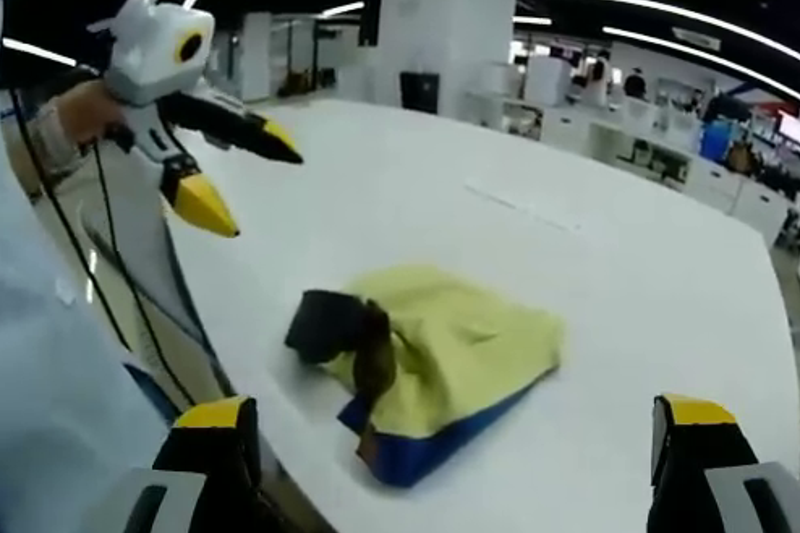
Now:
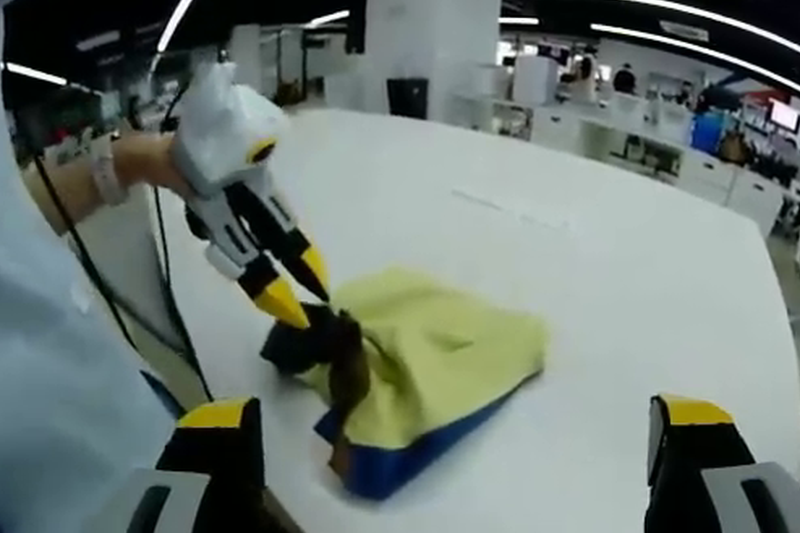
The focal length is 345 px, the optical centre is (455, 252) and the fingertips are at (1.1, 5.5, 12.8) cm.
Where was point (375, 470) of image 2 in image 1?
[401, 459]
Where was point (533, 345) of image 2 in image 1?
[550, 342]
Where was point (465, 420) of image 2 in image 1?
[488, 411]
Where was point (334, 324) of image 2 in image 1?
[361, 314]
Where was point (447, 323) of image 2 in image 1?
[470, 316]
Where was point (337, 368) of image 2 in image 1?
[362, 357]
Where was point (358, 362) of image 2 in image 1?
[384, 352]
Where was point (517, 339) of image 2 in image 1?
[535, 334]
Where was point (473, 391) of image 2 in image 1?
[496, 383]
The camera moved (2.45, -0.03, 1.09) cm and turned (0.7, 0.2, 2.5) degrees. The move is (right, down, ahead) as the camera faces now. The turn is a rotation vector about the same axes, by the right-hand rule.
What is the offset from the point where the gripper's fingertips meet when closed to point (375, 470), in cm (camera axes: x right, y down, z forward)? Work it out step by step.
Match in image 1: (401, 459)
Lens distortion: too large to triangulate
Depth ≈ 21.4 cm
Right of the camera ≈ -6.0 cm
Down from the camera ≈ 16.3 cm
From the fingertips = (right, down, depth) - fingertips = (-6.0, 16.3, 21.4) - (1.1, 5.5, 12.8) = (-7.1, 10.8, 8.6) cm
Between the fingers? no
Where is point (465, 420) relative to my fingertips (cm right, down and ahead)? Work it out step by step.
Match in image 1: (488, 411)
Lens distortion: too large to triangulate
Depth ≈ 25.5 cm
Right of the camera ≈ 0.8 cm
Down from the camera ≈ 13.6 cm
From the fingertips = (right, down, depth) - fingertips = (0.8, 13.6, 25.5) - (1.1, 5.5, 12.8) = (-0.3, 8.1, 12.7) cm
Between the fingers? no
